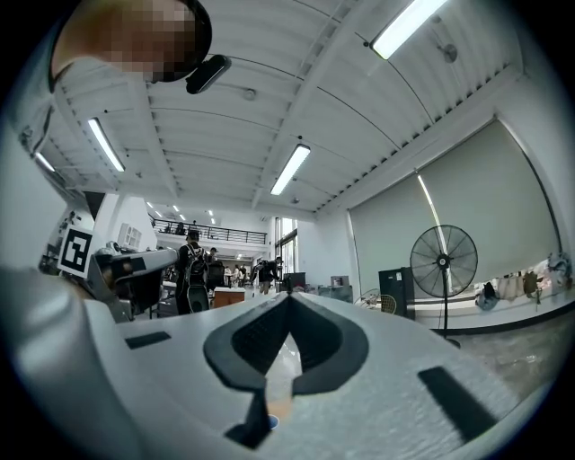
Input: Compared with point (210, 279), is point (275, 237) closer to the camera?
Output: No.
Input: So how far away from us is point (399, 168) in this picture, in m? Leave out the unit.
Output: 1.93
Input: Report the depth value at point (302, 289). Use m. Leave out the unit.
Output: 3.25
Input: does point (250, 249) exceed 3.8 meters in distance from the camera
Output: Yes.
